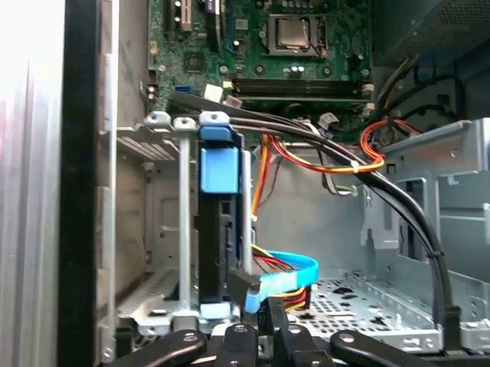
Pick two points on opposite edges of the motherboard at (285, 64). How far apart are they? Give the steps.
True span ≈ 24.3 cm
Edges: (148, 64), (370, 64)
Span in the image = 370 - 148 = 222 px
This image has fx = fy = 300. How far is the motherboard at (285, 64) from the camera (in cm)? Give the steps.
Depth = focal length · true span / span in the image = 300 · 24.3 / 222 = 32.8 cm
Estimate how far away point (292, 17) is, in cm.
32.9
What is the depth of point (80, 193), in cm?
15.8
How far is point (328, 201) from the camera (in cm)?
34.4
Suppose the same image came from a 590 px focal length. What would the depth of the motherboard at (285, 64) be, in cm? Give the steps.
Depth = focal length · true span / span in the image = 590 · 24.3 / 222 = 64.6 cm
